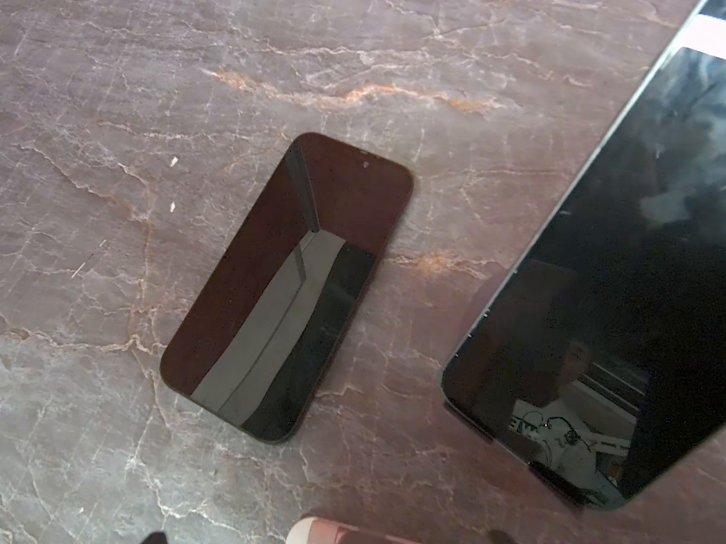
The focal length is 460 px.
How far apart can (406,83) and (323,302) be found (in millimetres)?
144

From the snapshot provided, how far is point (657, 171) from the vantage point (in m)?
0.130

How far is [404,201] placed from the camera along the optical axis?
239 mm

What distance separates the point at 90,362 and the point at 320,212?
5.21 inches

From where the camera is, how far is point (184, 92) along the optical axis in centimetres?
28.0

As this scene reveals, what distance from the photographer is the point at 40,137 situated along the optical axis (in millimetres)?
264

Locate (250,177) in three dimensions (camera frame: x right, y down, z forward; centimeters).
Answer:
(-6.4, -4.9, 25.5)

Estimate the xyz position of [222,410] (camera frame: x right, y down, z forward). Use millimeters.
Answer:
(-63, 58, 194)

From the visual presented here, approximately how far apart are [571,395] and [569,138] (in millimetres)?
164

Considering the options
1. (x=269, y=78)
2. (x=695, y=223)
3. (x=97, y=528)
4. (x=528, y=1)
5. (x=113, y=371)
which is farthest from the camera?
(x=528, y=1)

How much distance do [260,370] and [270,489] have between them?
48mm

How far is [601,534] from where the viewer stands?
7.32 inches

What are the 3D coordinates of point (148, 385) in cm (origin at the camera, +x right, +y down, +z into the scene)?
(-10.2, 5.0, 20.4)

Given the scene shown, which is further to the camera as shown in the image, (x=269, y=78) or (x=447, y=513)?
(x=269, y=78)

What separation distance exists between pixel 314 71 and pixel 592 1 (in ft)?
0.599

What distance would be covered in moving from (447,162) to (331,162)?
0.064 meters

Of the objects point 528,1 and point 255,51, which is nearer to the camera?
point 255,51

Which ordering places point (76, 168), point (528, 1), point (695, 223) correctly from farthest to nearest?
point (528, 1) → point (76, 168) → point (695, 223)

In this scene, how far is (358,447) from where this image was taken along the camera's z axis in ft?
0.643

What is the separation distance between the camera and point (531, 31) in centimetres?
30.4

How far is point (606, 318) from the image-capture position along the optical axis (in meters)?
0.144

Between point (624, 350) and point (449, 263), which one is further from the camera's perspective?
point (449, 263)

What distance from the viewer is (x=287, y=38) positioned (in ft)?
0.986
